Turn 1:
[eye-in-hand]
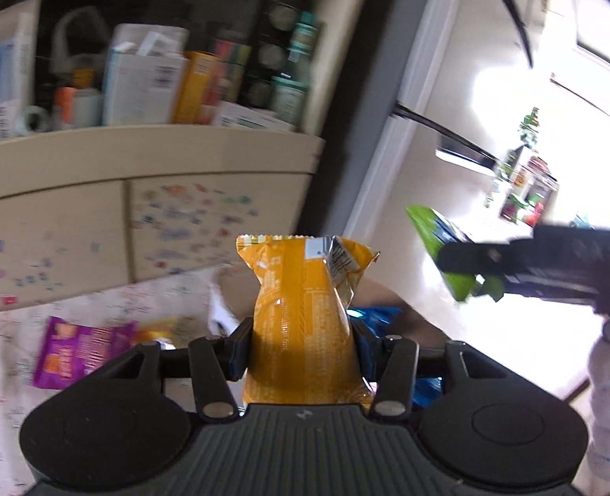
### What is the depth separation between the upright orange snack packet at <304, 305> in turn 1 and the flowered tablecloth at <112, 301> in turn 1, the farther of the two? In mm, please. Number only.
190

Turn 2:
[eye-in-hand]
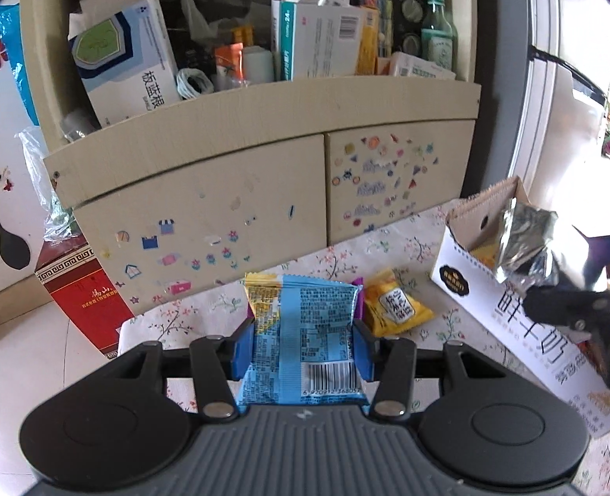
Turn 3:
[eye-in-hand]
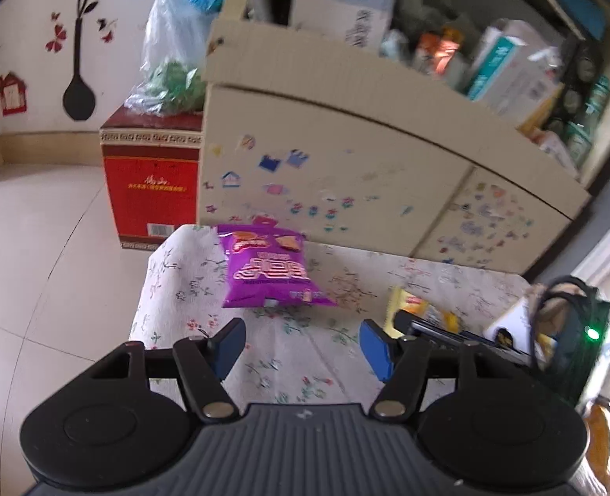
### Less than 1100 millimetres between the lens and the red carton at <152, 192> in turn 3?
yes

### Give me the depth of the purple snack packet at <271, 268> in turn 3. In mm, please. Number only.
241

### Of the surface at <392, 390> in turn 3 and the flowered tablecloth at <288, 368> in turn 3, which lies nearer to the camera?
surface at <392, 390> in turn 3

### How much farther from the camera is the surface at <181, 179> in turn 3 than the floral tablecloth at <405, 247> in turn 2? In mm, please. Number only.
104

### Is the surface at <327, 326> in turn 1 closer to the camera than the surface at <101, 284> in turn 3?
yes

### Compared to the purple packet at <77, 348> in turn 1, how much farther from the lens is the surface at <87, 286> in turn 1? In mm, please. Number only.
94

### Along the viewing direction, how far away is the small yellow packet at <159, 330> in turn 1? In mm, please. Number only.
275

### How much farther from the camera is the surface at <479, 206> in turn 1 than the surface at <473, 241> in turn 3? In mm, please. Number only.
437

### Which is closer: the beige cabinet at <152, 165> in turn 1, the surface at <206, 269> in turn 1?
beige cabinet at <152, 165> in turn 1

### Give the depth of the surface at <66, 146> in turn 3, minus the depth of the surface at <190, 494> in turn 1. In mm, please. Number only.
616

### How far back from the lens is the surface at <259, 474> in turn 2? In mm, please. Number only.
41

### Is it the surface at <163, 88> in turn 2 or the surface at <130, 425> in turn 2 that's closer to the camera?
surface at <130, 425> in turn 2

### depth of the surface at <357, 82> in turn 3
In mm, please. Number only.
209

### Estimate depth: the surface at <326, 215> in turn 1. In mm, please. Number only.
542

